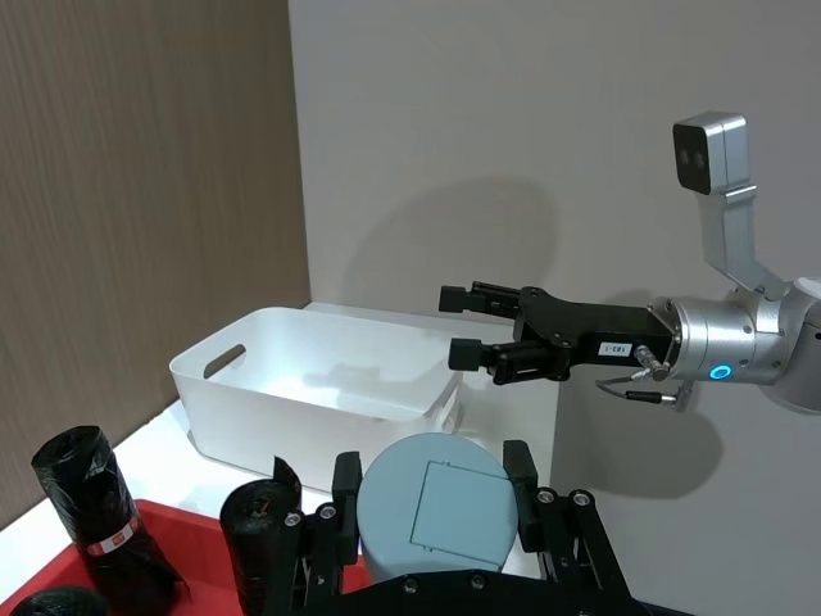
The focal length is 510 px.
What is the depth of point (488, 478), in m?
0.161
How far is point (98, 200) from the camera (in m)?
0.536
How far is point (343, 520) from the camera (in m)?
0.156
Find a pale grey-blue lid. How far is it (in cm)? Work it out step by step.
Pixel: (436, 507)
Edges: (357, 511), (514, 496)
Span in pixels = √((514 − 357)² + (511 − 496)²) = 158 px
Real span ≈ 4.9 cm
Distance = focal length × real span ÷ span in pixels = 510 × 4.9 ÷ 158 = 15.8 cm
